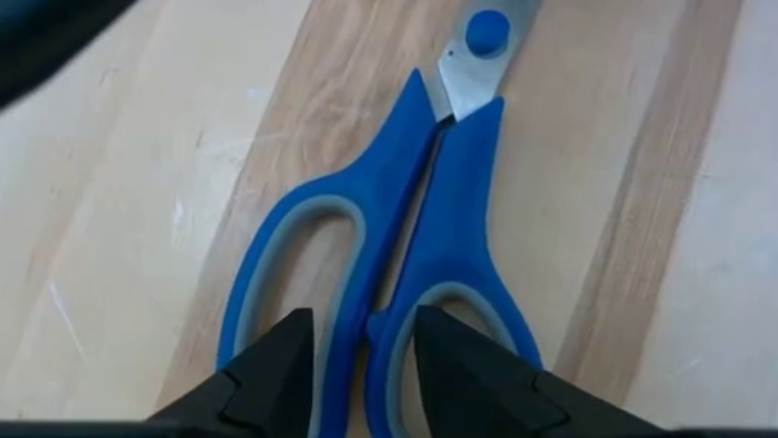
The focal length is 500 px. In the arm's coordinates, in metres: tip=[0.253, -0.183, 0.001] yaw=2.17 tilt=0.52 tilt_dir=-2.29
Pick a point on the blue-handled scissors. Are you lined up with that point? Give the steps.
Blue-handled scissors: at (418, 256)
Spot straight below the gripper: (370, 332)
Offset right in the picture ≈ 0.012 m
Offset up in the picture ≈ 0.018 m
Picture right, in the arm's axes = (cos(yaw), sin(yaw)) = (cos(2.17), sin(2.17)) = (-0.564, 0.826)
Picture up, in the arm's axes = (-sin(yaw), cos(yaw)) = (-0.826, -0.564)
Move = offset right × picture right + offset up × picture up = 0.012 × (-0.564, 0.826) + 0.018 × (-0.826, -0.564) = (-0.022, 0.000) m
Goal = tip + move = (0.253, -0.183) + (-0.022, 0.000) = (0.231, -0.183) m
Distance to move = √((-0.022)² + 0.000²) = 0.022 m
Lined up (within 0.02 m)? 0.022 ≥ 0.02, so no
